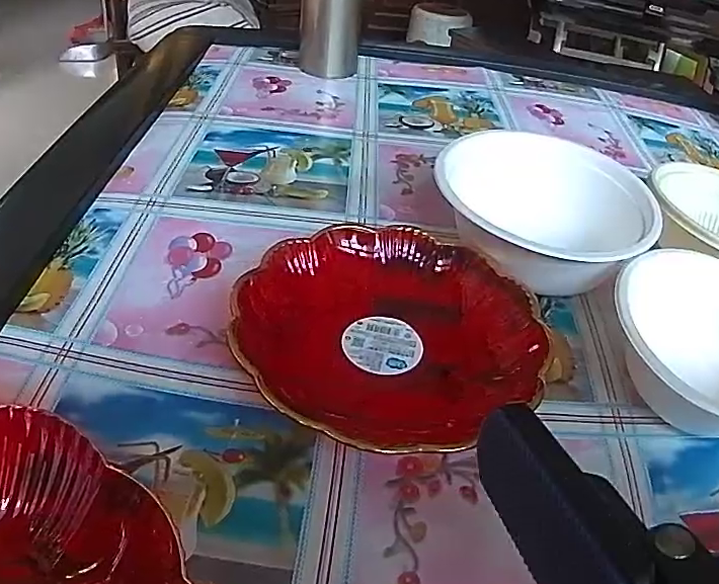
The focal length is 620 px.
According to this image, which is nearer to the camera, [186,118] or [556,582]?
[556,582]

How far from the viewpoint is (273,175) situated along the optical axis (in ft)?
1.49

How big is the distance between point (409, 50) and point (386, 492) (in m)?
0.60

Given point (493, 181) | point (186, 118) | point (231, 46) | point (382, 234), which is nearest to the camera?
point (382, 234)

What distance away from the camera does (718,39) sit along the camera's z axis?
1848 mm

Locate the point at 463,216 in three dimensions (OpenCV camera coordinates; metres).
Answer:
(0.058, -0.040, 0.339)

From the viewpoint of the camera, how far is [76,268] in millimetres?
343

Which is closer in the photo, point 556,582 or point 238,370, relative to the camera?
point 556,582

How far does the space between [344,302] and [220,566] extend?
0.550ft

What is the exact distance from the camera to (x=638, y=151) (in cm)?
57.9

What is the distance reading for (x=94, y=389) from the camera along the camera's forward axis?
276mm

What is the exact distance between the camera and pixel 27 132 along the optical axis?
2.07 meters

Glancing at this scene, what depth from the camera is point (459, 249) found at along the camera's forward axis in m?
0.36

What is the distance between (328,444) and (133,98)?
41.5cm

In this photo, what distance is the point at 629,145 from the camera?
0.58 m

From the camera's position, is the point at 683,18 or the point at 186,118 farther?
the point at 683,18

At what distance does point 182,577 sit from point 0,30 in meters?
3.99

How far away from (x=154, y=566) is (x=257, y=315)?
0.15 meters

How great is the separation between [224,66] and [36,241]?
0.35m

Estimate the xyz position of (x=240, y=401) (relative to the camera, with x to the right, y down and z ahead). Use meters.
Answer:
(-0.054, 0.052, 0.287)

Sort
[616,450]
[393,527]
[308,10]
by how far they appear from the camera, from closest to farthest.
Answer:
[393,527] → [616,450] → [308,10]

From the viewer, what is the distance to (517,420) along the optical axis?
107 mm

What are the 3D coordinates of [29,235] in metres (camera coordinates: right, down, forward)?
(-0.211, -0.034, 0.361)
